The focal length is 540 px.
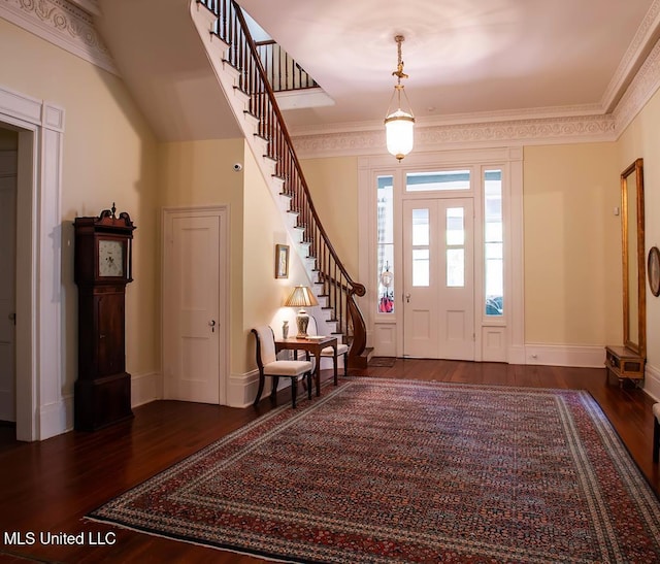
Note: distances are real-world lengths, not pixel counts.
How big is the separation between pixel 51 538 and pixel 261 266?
140 inches

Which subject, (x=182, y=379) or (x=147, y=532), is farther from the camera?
(x=182, y=379)

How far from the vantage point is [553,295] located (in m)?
7.93

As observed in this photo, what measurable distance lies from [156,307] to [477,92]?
16.2 ft

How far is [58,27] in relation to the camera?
4.42 m

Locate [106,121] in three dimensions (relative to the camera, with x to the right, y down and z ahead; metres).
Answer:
(-2.09, -1.51, 5.04)

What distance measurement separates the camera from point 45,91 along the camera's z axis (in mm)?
4371

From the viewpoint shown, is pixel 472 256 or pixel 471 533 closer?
pixel 471 533

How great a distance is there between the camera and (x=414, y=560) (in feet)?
8.27

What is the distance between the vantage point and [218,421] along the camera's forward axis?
16.2 feet

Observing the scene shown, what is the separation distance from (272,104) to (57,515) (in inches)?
182

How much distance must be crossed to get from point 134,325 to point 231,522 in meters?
3.05

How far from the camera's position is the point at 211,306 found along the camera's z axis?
5598mm

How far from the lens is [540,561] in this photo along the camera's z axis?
8.26 feet

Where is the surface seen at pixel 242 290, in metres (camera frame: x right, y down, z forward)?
(-0.89, 0.08, 5.48)

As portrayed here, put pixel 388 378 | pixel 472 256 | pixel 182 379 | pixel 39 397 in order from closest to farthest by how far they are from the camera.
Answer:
pixel 39 397
pixel 182 379
pixel 388 378
pixel 472 256

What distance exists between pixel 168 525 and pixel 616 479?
2794mm

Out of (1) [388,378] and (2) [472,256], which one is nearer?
(1) [388,378]

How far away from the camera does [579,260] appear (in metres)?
7.83

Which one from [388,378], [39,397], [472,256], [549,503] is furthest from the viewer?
[472,256]

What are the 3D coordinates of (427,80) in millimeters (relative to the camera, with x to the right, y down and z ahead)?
(1222, -2522, 6730)

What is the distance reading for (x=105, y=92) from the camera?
5.00 metres

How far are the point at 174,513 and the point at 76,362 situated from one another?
2.23 meters
